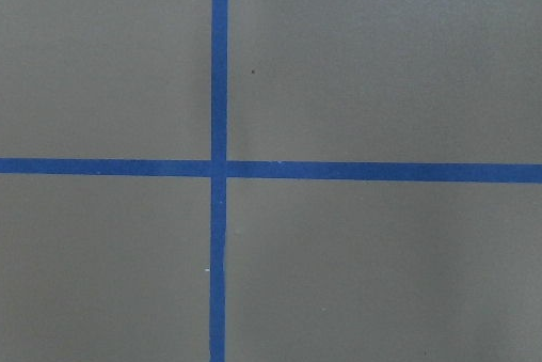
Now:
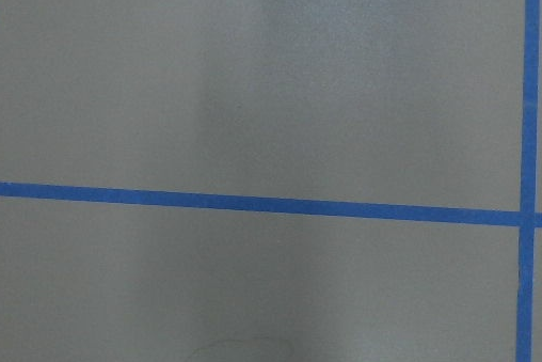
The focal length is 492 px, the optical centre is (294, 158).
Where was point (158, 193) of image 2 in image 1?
[478, 165]
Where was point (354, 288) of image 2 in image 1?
out of view
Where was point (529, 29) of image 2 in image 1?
out of view
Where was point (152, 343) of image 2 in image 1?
[484, 354]
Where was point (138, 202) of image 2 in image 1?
[450, 177]
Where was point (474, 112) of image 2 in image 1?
out of view
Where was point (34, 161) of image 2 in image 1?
[308, 133]
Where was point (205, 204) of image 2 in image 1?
out of view
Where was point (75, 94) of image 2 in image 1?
[352, 42]
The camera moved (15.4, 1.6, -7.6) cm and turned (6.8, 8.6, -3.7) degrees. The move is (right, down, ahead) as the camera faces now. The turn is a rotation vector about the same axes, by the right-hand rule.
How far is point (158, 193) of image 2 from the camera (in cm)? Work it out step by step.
Same point in image 1: (478, 165)
Lens distortion: small
Without the rotation = (478, 165) rotated by (-6.8, -8.6, 3.7) degrees = (396, 231)
Parallax in x = 396 - 158 = 238 px
Pixels from centre = 396 - 294 = 102 px
Depth = (focal length * move right - pixels from centre * move ahead) / parallax = (492 * 15.4 - 102 * (-7.6)) / 238 = (7576.8 - (-775.2)) / 238 = 8352 / 238 = 35.1 cm
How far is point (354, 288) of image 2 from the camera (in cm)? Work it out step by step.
Same point in image 1: out of view, so can't triangulate
Estimated depth ≈ 33.7 cm
